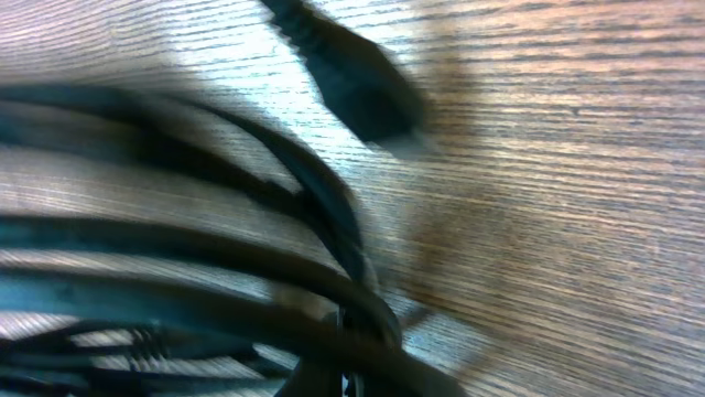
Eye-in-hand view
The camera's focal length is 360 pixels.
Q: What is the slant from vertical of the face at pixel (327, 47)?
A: 89°
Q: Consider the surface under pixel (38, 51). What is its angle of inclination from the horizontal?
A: 0°
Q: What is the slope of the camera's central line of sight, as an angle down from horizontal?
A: 60°
